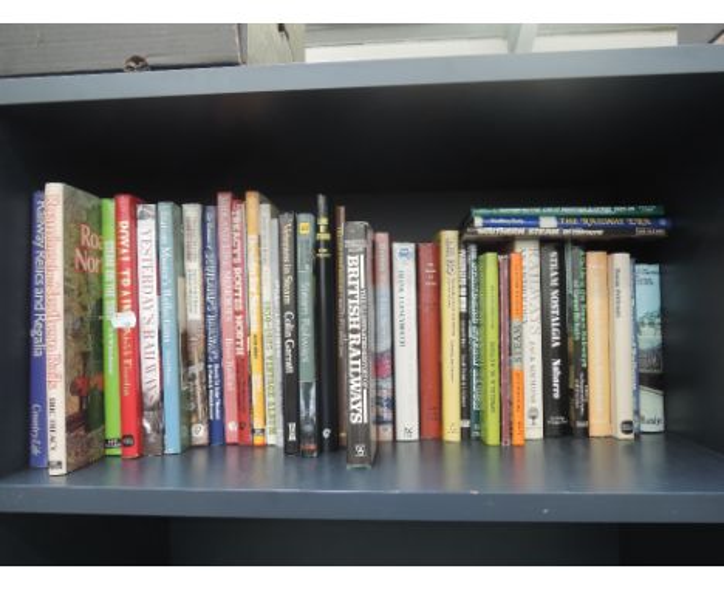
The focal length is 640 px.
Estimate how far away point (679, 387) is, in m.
0.728
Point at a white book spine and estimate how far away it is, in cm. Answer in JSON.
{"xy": [54, 328], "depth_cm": 63.5}
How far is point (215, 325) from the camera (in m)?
0.731
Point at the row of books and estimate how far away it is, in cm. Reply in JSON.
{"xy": [303, 331], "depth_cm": 67.9}
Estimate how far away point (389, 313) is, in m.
0.733
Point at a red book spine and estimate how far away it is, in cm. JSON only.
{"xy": [127, 328], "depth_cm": 69.2}
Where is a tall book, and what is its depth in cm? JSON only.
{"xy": [73, 328], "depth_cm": 64.8}
